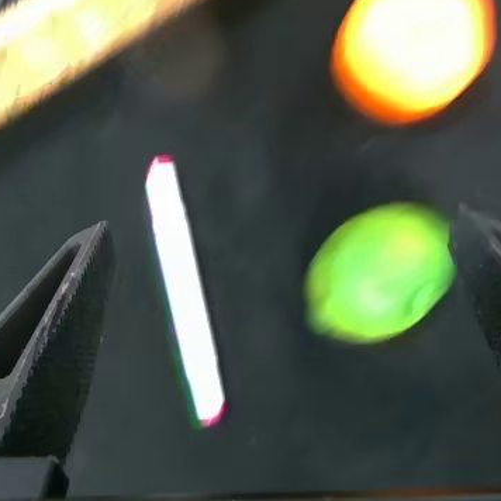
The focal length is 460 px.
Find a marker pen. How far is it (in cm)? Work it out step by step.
Pixel: (185, 289)
Edges: (155, 157), (213, 425)
Size in pixels = √((213 − 155)² + (425 − 157)²) = 274 px
Real size ≈ 16.5 cm
Distance from the camera = focal length × real size ÷ size in pixels = 460 × 16.5 ÷ 274 = 27.7 cm
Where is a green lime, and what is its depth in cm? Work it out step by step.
Pixel: (382, 270)
Edges: (369, 209), (387, 339)
Size in pixels = √((387 − 369)² + (339 − 209)²) = 131 px
Real size ≈ 6.6 cm
Distance from the camera = focal length × real size ÷ size in pixels = 460 × 6.6 ÷ 131 = 23.2 cm
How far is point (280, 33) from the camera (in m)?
0.269
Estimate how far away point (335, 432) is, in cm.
27.0
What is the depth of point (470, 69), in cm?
22.7
